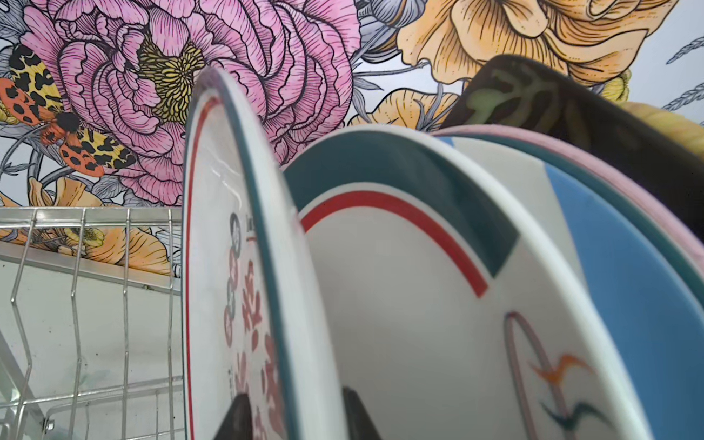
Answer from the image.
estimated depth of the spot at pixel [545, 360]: 9.1 cm
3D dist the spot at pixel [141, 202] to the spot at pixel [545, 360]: 47.9 cm
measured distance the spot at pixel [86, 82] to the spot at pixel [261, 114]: 18.4 cm
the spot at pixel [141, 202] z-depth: 44.2 cm
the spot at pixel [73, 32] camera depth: 30.0 cm
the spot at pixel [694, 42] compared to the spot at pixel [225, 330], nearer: the spot at pixel [225, 330]
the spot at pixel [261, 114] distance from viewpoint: 37.8 cm
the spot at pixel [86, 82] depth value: 33.1 cm
